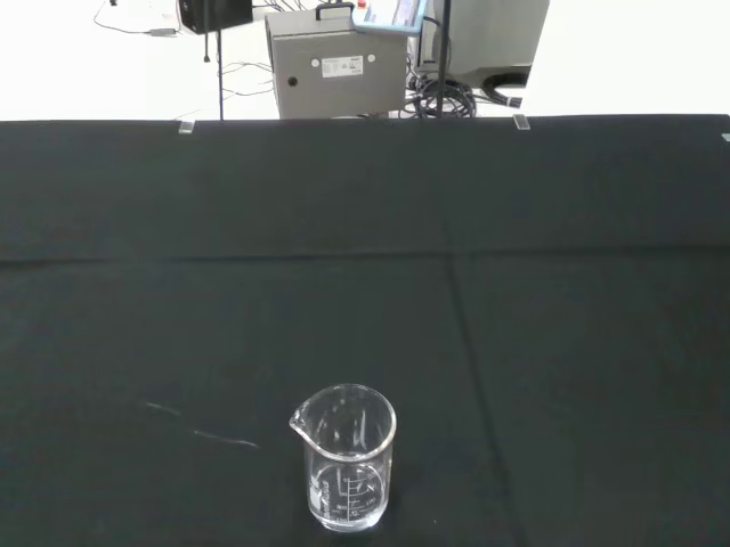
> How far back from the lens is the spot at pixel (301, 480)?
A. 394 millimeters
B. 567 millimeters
B. 567 millimeters
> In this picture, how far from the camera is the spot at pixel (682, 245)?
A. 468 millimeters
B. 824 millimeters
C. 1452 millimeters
B. 824 millimeters
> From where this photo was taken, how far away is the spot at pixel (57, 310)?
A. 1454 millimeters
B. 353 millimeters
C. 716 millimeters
C. 716 millimeters
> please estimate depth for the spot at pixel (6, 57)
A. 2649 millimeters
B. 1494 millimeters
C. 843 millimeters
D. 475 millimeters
A. 2649 millimeters
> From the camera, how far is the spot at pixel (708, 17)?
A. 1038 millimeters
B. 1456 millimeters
B. 1456 millimeters
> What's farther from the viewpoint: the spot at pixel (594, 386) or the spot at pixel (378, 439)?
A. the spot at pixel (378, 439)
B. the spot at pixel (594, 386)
B. the spot at pixel (594, 386)
